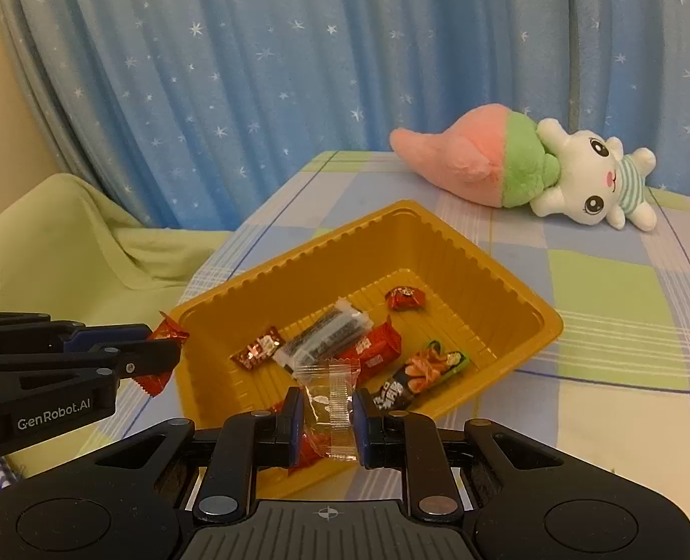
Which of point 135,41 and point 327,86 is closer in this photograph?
point 327,86

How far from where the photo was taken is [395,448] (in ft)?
0.293

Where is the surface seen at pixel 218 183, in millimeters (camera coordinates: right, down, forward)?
(-350, -276, 992)

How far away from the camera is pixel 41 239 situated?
0.849 m

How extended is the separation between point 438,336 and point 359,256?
0.112 m

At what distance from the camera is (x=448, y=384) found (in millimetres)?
289

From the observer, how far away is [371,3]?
0.527 metres

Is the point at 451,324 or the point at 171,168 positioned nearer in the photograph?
the point at 451,324

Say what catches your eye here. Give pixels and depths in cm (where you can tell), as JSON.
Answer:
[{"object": "plush toy", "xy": [529, 172], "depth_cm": 39.2}, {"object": "clear-wrapped candy", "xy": [331, 402]}]

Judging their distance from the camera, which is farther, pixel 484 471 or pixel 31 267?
pixel 31 267

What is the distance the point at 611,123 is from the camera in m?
0.514

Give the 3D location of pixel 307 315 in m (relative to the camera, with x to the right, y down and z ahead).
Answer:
(-0.037, 0.035, 0.375)

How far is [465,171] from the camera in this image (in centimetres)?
40.9

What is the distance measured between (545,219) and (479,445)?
17.48 inches

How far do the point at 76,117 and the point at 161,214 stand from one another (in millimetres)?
453

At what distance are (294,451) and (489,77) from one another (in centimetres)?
74.3

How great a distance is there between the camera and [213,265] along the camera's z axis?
18.69 inches

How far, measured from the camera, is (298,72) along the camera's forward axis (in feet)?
2.167
